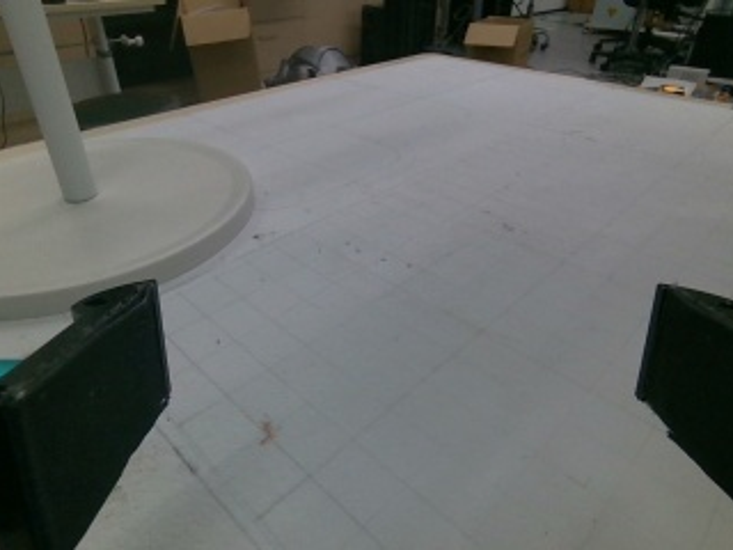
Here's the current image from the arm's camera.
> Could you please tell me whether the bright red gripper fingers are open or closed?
The gripper fingers are open, but they are black rather than bright red.
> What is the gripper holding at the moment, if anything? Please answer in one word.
Nothing
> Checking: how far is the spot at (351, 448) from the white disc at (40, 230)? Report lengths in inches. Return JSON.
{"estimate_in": 8.5}
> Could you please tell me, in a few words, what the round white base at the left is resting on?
The white tabletop
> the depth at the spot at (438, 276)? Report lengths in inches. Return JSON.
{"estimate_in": 10.0}
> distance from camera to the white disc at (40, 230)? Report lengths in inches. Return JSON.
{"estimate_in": 10.5}
